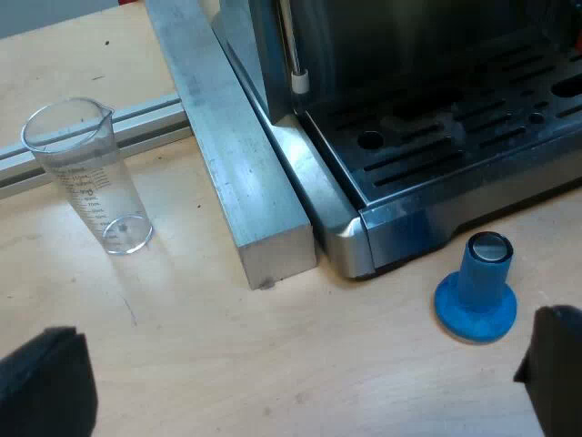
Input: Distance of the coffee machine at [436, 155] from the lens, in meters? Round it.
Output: I'd say 0.38m.
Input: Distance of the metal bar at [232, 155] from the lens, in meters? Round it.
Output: I'd say 0.41m.
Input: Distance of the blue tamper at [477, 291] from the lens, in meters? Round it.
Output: I'd say 0.33m.
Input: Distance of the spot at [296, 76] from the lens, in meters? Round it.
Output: I'd say 0.40m.
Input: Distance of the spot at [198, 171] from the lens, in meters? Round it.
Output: I'd say 0.48m.
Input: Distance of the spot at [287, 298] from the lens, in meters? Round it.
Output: I'd say 0.39m.
